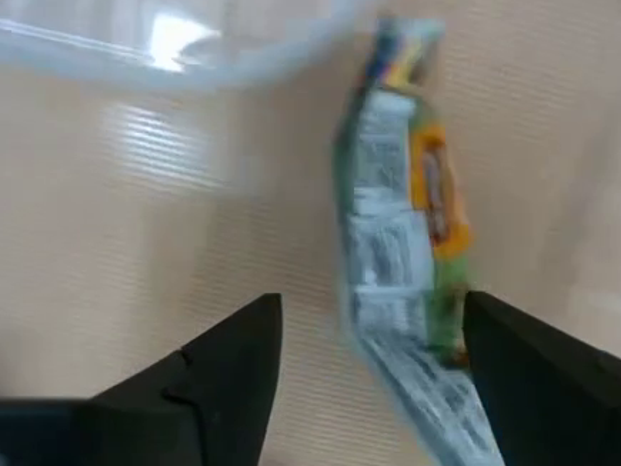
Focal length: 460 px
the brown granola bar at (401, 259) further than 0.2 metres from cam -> No.
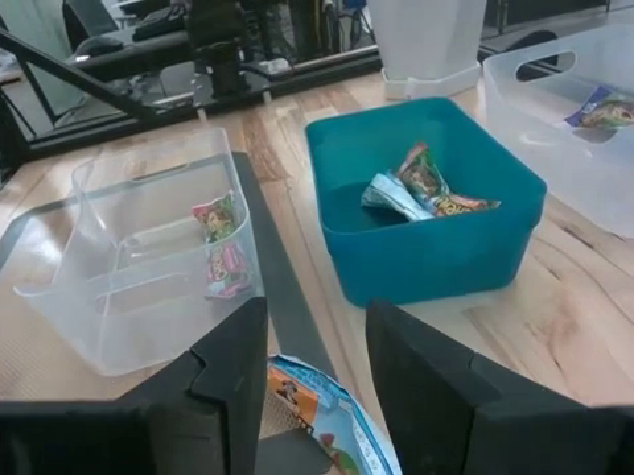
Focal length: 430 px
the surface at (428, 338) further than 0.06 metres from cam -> Yes.
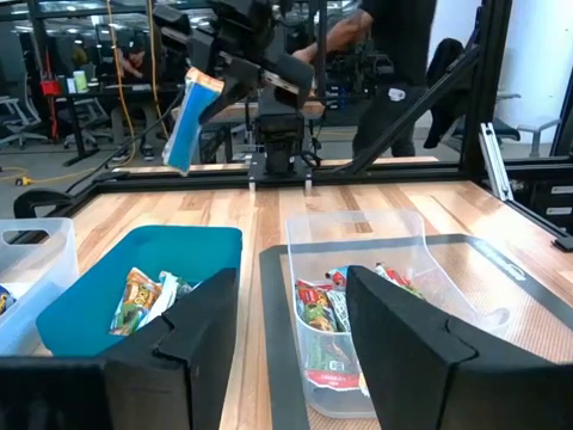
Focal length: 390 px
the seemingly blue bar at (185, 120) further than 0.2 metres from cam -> Yes.
